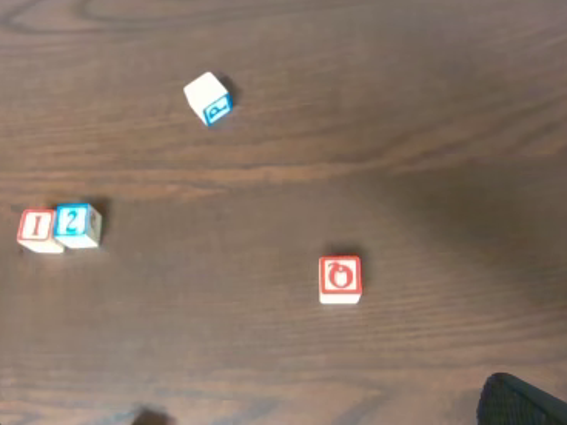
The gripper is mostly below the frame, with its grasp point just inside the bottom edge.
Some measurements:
distance gripper fingertips→the block near (207, 94)? Measure in centimetres. Number only.

39.0

